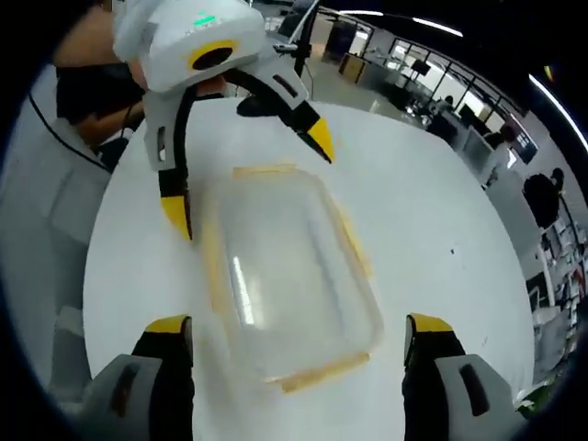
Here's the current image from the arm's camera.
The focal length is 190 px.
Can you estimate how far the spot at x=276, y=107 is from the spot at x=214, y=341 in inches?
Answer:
8.4 in
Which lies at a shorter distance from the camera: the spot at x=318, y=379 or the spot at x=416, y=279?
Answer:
the spot at x=318, y=379
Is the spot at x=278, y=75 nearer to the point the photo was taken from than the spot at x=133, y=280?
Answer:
yep
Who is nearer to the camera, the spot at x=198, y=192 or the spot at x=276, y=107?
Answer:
the spot at x=276, y=107
